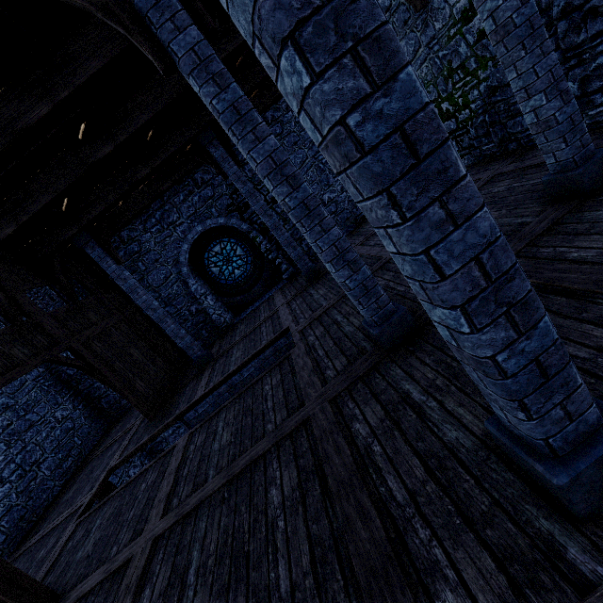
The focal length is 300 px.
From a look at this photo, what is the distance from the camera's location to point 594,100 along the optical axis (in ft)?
16.8

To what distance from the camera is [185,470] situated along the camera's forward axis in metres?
5.11

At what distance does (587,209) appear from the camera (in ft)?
12.3

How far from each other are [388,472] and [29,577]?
547 centimetres

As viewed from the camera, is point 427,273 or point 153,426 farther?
point 153,426

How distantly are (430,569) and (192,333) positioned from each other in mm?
11924

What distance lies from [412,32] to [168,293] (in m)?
11.3

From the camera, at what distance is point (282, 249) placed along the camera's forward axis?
12.4m

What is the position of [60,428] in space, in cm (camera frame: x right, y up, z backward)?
(-856, -451, -1072)

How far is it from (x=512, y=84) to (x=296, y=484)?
552 centimetres

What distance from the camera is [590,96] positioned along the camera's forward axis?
517 centimetres

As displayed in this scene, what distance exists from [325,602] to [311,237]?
3257 mm

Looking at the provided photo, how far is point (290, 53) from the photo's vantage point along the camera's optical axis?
1.05 m

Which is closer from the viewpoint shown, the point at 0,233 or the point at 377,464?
the point at 377,464

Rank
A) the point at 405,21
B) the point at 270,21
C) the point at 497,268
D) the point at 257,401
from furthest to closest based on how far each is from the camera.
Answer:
the point at 405,21
the point at 257,401
the point at 497,268
the point at 270,21

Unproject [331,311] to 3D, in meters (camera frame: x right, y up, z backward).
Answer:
(0.66, -0.22, -6.66)

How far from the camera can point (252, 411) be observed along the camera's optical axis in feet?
17.2

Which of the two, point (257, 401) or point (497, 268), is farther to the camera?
point (257, 401)

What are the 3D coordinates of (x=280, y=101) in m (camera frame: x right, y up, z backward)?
(-0.79, 7.46, -11.23)

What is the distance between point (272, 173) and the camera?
11.1ft

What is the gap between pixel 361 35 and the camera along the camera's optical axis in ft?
3.41

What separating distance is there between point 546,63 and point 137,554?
26.3 ft

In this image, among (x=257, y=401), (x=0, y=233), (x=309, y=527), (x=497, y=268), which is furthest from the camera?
(x=0, y=233)
